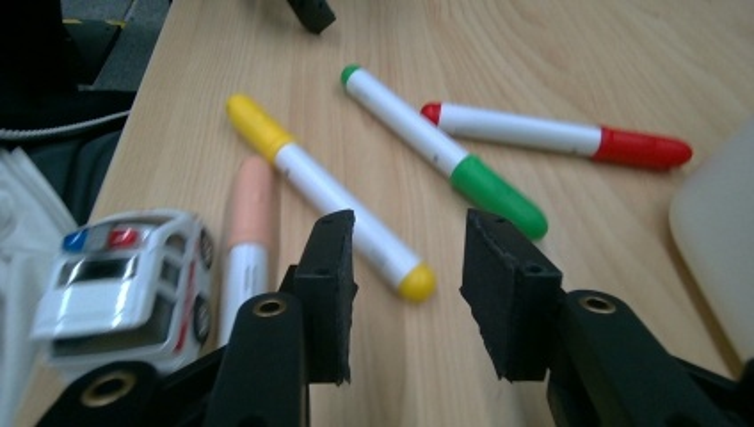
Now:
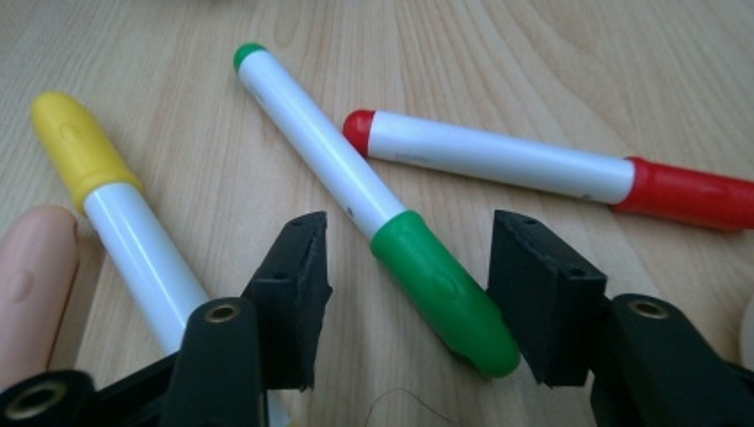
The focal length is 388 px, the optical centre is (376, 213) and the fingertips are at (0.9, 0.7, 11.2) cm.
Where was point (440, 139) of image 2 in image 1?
[483, 118]
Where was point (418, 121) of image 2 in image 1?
[468, 108]
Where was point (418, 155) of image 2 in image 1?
[469, 130]
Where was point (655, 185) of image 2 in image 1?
[614, 143]
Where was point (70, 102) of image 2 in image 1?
[250, 99]
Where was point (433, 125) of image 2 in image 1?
[477, 110]
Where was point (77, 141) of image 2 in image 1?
[264, 121]
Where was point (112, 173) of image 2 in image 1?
[288, 139]
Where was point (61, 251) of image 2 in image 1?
[270, 181]
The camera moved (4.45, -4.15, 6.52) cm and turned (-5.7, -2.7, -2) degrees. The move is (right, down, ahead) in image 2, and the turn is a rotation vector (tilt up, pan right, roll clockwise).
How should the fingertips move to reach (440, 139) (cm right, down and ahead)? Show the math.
Same point in image 1: (483, 118)
Lens distortion: small
Corrected for the turn = (483, 118) rotated by (5.7, 2.7, 2) degrees = (511, 79)
Disparity in x = 511 - 440 = 71 px
Pixels from centre = 511 - 376 = 135 px
Depth = (focal length × move right - pixels from centre × move ahead) / disparity = (388 × 4.45 - 135 × 6.52) / 71 = (1726.6 - 880.2) / 71 = 846.4 / 71 = 11.9 cm
Right of the camera = (x - centre x) × depth / focal length = (440 - 376) × 11.9 / 388 = 2.0 cm
Down from the camera = (y - centre y) × depth / focal length = (139 - 213) × 11.9 / 388 = -2.3 cm
Offset = (right, down, depth) - fingertips = (2.0, -2.3, 11.9) - (0.9, 0.7, 11.2) = (1.1, -3.0, 0.7) cm
Between the fingers? no
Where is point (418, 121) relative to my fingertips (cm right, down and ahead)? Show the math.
Same point in image 1: (468, 108)
Lens distortion: small
Corrected for the turn = (468, 108) rotated by (5.7, 2.7, 2) degrees = (495, 67)
Disparity in x = 495 - 418 = 77 px
Pixels from centre = 495 - 376 = 119 px
Depth = (focal length × move right - pixels from centre × move ahead) / disparity = (388 × 4.45 - 119 × 6.52) / 77 = (1726.6 - 775.88) / 77 = 950.72 / 77 = 12.3 cm
Right of the camera = (x - centre x) × depth / focal length = (418 - 376) × 12.3 / 388 = 1.3 cm
Down from the camera = (y - centre y) × depth / focal length = (121 - 213) × 12.3 / 388 = -2.9 cm
Offset = (right, down, depth) - fingertips = (1.3, -2.9, 12.3) - (0.9, 0.7, 11.2) = (0.4, -3.6, 1.1) cm
Between the fingers? no
